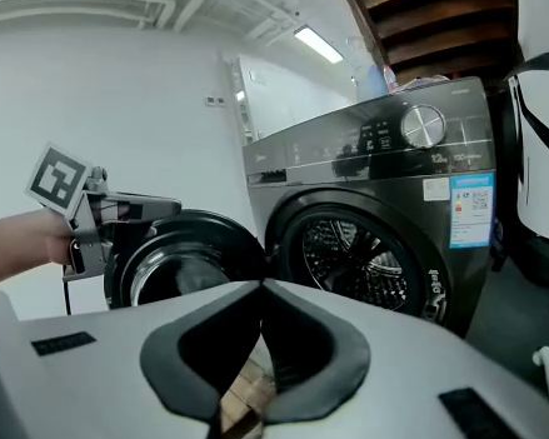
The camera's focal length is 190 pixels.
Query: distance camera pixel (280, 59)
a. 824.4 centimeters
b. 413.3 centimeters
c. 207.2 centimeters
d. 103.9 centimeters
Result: c. 207.2 centimeters
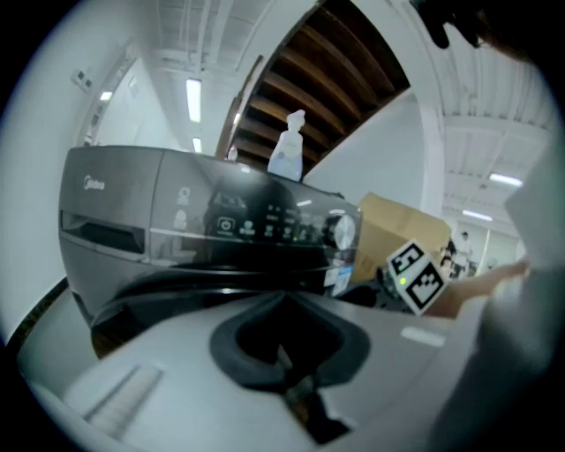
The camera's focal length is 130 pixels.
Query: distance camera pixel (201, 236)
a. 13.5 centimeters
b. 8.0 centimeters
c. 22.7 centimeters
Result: a. 13.5 centimeters
